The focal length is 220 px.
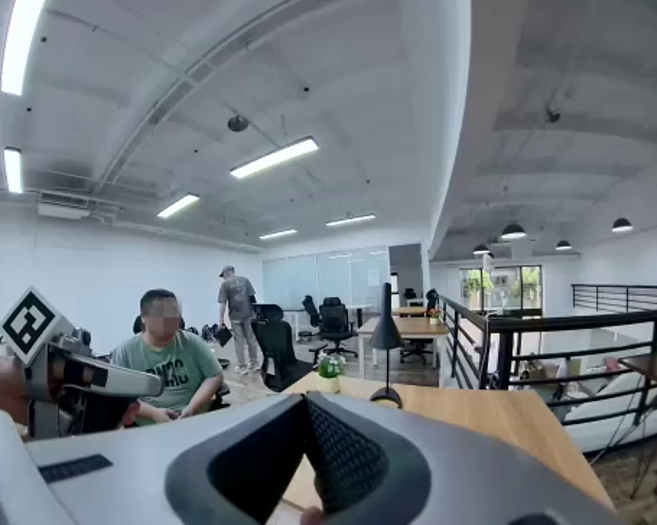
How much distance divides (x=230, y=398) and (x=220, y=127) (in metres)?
3.688

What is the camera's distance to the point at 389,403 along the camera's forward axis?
810mm

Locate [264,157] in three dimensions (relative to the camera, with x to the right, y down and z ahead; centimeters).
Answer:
(-71.5, -123.5, 237.7)

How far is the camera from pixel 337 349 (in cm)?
353.2

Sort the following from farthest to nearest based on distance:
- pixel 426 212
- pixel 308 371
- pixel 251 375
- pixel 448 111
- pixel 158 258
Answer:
pixel 426 212
pixel 158 258
pixel 251 375
pixel 308 371
pixel 448 111

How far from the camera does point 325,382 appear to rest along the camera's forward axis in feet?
3.081

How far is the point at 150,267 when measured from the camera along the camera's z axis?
13.815 ft

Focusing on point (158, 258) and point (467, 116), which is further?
point (158, 258)

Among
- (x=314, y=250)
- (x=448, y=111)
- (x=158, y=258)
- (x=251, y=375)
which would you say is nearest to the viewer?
(x=448, y=111)

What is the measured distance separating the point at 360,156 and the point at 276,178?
176.7 centimetres

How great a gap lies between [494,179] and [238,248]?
6.947m

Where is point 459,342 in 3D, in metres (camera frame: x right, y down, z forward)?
(1.482, 0.852, 2.148)

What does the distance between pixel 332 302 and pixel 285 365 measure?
8.295 feet

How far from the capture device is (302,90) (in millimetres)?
2337

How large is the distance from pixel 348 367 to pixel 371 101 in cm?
381.6

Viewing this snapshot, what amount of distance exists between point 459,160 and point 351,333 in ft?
9.742

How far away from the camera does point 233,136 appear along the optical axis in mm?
2978

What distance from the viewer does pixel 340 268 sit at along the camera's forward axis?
6.038 meters

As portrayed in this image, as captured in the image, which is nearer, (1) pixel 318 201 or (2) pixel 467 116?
(2) pixel 467 116

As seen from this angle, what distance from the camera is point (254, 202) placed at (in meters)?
5.440

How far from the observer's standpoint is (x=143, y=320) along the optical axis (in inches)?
33.40

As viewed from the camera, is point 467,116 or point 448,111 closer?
point 467,116

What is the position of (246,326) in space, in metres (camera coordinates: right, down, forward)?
(-1.349, 1.044, 3.293)
